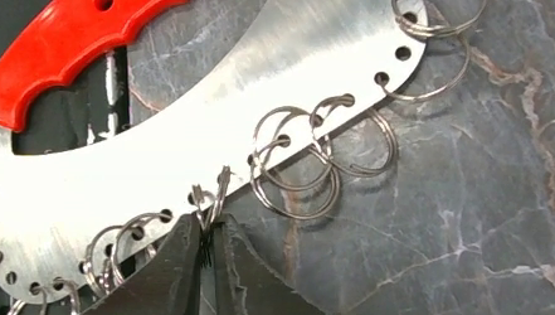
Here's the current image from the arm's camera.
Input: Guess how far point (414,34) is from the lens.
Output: I'd estimate 14.9 centimetres.
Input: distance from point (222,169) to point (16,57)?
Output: ~8.1 centimetres
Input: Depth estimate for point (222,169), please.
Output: The depth is 15.3 centimetres.
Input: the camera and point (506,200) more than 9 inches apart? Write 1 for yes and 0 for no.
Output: 0
